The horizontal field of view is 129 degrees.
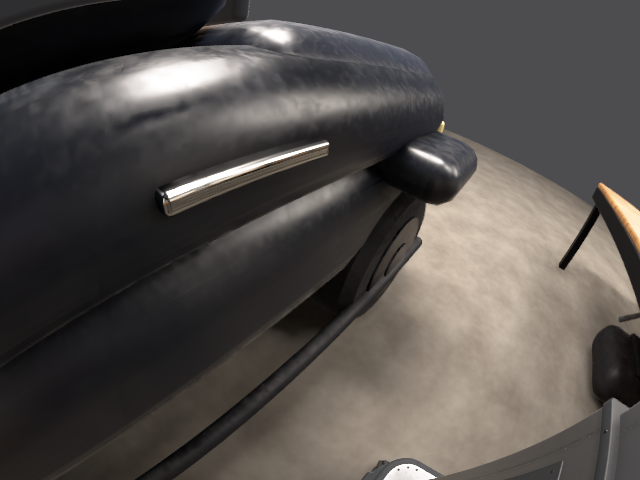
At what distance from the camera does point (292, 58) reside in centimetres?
40.7

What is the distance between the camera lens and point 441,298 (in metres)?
1.52

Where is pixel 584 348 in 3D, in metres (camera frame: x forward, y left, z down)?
(1.233, -1.810, 0.742)

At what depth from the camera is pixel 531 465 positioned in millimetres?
201

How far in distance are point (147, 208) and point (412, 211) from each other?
97.6cm

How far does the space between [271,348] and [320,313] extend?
30.8 centimetres

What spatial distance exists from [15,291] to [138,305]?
0.22 m

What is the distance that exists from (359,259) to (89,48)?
926 millimetres

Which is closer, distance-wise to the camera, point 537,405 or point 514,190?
point 537,405

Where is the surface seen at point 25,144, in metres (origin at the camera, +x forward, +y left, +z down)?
(0.151, 0.276, -0.090)

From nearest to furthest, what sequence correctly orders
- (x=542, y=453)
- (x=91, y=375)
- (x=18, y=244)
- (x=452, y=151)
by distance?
(x=18, y=244)
(x=542, y=453)
(x=91, y=375)
(x=452, y=151)

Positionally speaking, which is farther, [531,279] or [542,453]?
[531,279]

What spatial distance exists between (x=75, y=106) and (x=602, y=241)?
4800mm

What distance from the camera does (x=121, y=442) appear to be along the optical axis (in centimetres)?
69.5

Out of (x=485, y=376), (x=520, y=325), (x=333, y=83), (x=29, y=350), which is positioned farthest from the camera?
(x=520, y=325)

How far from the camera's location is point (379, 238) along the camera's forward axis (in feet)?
3.03

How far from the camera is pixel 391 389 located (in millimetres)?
1070

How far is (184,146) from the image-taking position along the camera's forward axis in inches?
10.90

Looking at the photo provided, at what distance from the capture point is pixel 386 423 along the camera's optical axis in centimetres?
94.6

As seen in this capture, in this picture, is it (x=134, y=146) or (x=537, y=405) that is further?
(x=537, y=405)

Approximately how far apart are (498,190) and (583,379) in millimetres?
2516

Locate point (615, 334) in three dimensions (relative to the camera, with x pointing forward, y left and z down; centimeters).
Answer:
(100.6, -185.6, 59.3)

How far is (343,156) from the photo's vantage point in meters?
0.53
